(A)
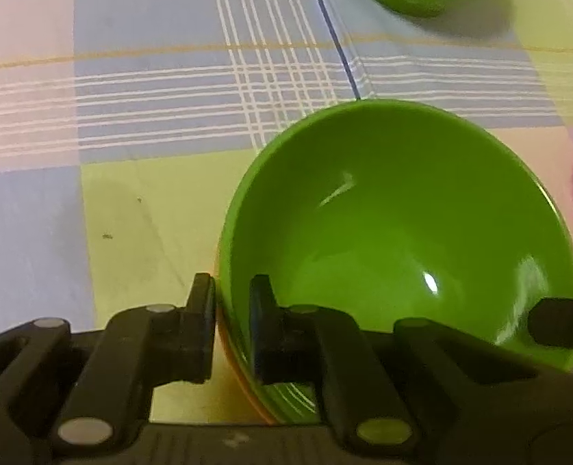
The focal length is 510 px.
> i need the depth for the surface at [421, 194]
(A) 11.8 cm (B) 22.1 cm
B
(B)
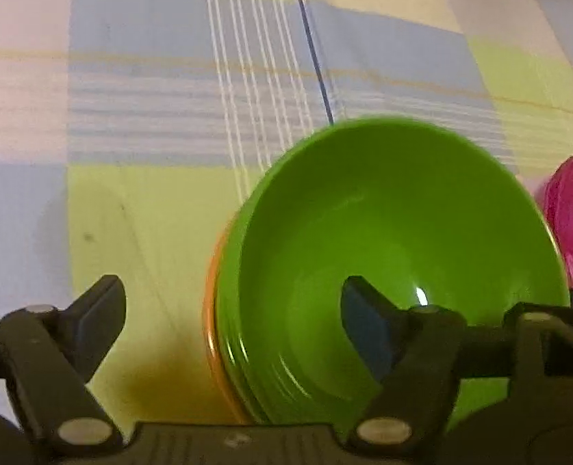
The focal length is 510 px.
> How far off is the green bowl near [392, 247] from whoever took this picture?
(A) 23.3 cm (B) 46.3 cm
A
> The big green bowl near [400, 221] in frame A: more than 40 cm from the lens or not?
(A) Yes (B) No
B
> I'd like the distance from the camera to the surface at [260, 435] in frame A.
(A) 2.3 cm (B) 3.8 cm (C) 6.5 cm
C
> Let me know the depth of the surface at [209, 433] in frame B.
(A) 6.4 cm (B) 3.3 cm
A
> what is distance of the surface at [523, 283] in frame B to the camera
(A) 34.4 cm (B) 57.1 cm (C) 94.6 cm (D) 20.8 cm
D
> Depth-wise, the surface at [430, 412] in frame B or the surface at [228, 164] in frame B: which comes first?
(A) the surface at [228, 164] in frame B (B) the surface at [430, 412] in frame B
B
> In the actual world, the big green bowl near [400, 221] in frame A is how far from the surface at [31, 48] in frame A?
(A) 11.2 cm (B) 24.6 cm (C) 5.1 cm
B
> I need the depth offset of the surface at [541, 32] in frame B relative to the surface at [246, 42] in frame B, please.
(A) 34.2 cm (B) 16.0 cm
B
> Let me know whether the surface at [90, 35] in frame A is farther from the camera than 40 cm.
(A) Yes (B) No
B
